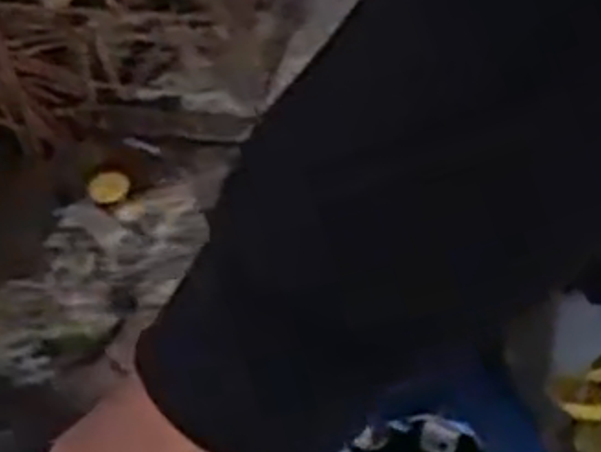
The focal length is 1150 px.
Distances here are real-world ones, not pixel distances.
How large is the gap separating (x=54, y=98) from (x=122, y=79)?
0.069 meters

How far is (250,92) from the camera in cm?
118.6

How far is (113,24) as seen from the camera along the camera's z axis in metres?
1.154

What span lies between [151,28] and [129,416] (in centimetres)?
89.1

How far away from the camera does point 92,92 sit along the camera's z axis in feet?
3.824

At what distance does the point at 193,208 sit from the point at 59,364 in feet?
0.616

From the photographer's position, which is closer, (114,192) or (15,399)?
(15,399)

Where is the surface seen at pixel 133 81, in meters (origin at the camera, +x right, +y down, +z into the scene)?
(-0.164, -0.142, 1.181)

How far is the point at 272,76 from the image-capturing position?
1.180 metres

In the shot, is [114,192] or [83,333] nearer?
[83,333]

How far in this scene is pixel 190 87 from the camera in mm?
1186

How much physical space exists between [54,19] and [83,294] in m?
0.272

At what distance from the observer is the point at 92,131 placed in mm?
1138

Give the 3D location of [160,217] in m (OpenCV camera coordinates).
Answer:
(-0.129, -0.007, 1.093)

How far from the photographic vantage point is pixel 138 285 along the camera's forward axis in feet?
3.403

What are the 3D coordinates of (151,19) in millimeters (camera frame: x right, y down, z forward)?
(-143, -200, 1160)

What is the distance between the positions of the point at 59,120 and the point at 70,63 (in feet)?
0.213

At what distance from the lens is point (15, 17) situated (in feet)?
3.706

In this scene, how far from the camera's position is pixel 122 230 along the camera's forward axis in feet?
3.593

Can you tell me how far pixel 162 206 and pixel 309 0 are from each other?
11.77 inches
